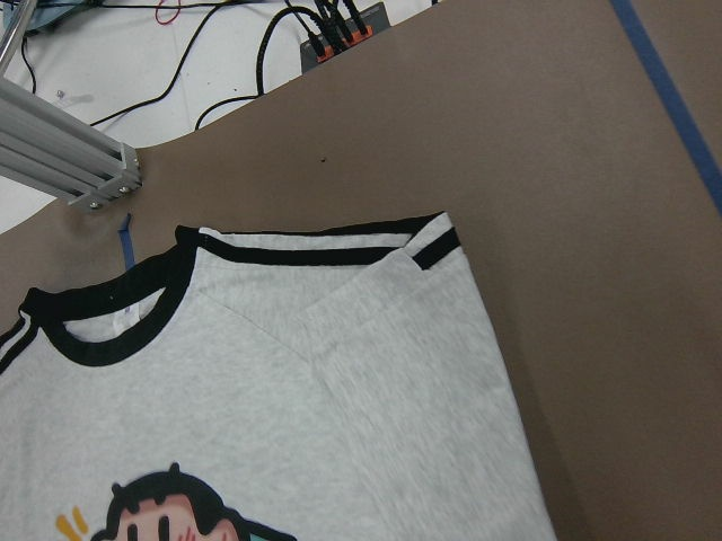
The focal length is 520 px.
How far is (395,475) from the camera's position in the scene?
0.309m

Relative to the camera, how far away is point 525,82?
0.341 meters

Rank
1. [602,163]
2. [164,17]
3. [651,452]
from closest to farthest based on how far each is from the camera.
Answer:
[651,452] < [602,163] < [164,17]

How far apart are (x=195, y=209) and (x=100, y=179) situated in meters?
0.082

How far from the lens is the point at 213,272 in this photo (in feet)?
1.291

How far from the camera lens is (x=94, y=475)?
1.291 ft

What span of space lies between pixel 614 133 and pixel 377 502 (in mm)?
263

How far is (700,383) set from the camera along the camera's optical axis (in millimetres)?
268

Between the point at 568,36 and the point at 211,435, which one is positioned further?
the point at 211,435

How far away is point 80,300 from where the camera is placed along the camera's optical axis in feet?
1.438

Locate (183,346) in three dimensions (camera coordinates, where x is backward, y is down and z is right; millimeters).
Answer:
(-391, 58, -134)

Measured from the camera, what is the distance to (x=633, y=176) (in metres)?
0.303

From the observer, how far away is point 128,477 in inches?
15.03

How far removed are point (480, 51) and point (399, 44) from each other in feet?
0.200

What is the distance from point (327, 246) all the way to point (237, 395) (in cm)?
12.2

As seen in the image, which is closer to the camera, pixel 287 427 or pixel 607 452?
pixel 607 452

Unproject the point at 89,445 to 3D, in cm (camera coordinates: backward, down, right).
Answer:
(-40.1, 13.7, -21.0)

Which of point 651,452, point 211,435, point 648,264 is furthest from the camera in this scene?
point 211,435

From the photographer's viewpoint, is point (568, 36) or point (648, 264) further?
point (568, 36)

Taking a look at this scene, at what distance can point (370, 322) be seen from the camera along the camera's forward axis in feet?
1.097

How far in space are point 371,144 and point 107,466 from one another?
30.9 centimetres

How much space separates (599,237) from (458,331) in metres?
0.098

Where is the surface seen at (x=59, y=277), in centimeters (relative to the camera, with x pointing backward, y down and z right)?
(-45.7, 0.8, -26.6)
